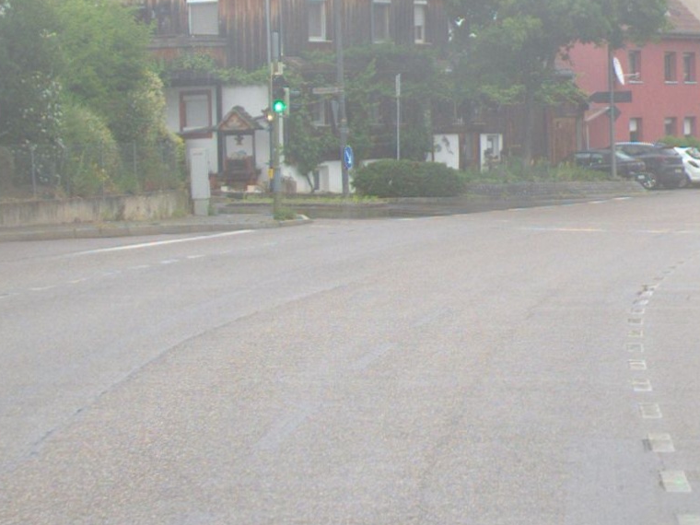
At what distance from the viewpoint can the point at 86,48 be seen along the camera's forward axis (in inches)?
2306

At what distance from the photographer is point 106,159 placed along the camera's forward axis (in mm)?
59726

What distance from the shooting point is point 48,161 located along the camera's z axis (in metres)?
58.5

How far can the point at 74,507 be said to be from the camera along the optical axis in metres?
14.0

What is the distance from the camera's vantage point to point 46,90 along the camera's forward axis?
58323mm

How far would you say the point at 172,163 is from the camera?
65.3m

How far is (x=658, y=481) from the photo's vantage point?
15141mm
